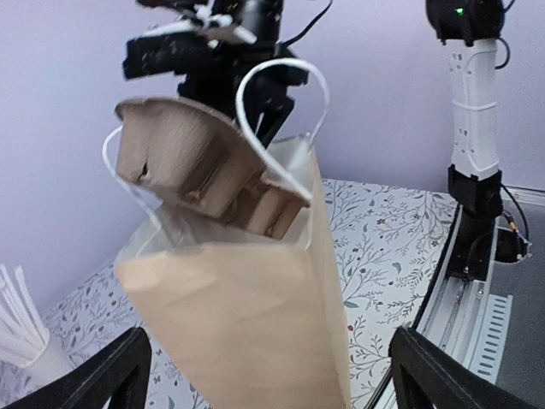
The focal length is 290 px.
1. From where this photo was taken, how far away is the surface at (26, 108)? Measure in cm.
50.7 centimeters
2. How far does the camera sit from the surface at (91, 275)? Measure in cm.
67.5 centimeters
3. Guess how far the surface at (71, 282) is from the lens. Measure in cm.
64.7 centimeters
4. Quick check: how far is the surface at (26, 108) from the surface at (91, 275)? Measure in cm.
47.0 centimeters
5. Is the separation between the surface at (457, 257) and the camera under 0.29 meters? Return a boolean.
false
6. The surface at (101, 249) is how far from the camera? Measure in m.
0.708 meters
